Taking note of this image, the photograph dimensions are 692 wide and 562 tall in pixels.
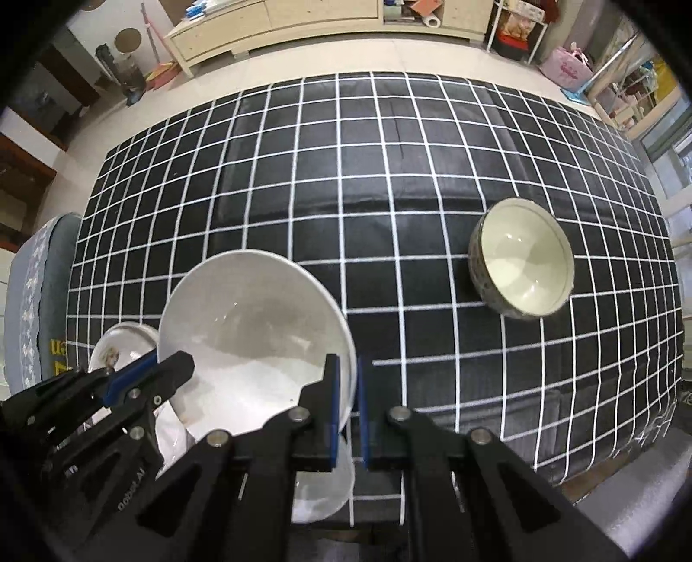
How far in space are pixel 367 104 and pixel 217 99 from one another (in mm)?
323

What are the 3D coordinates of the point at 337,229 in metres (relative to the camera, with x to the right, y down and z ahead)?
(-0.012, -0.080, 0.324)

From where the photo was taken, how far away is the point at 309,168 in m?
0.343

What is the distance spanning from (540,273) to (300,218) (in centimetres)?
32.5

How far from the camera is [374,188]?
331 millimetres

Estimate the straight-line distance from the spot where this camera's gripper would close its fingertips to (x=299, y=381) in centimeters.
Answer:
6.4

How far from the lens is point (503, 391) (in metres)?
0.277

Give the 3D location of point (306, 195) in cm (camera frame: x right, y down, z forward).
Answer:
(-5.4, -13.2, 33.5)

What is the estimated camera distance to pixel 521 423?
26.6 cm

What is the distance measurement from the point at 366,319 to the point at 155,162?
50.3cm

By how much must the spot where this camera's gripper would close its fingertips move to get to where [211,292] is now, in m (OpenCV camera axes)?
(-0.095, -0.037, 0.039)

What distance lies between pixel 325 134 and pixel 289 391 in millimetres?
361

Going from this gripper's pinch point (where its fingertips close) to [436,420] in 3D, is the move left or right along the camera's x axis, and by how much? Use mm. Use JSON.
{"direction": "right", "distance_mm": 106}

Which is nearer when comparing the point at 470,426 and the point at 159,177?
the point at 470,426

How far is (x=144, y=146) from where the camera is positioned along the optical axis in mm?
392

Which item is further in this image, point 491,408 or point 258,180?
point 258,180

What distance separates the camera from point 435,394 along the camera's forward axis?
0.284 metres

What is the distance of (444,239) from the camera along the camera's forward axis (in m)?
0.314

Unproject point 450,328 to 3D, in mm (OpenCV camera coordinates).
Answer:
(125, 42, 297)

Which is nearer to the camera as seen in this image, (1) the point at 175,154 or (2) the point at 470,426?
(2) the point at 470,426

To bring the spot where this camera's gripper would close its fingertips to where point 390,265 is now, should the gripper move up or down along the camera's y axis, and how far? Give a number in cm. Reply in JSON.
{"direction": "up", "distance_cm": 7.0}

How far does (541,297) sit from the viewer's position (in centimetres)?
27.3

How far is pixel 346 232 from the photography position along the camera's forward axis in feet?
1.060

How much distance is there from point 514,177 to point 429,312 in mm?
264
